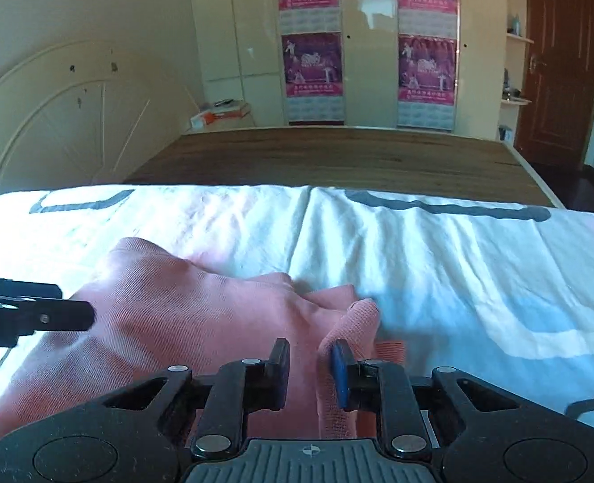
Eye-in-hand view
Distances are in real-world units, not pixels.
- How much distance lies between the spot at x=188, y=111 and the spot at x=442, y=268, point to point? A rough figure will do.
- 2.1 m
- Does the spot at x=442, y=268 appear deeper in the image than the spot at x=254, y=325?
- yes
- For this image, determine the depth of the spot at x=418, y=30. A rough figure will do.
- 1.7 m
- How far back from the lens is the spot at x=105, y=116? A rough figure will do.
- 1.3 m
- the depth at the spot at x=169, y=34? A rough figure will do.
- 1.7 m
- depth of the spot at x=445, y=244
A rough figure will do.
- 0.3 m
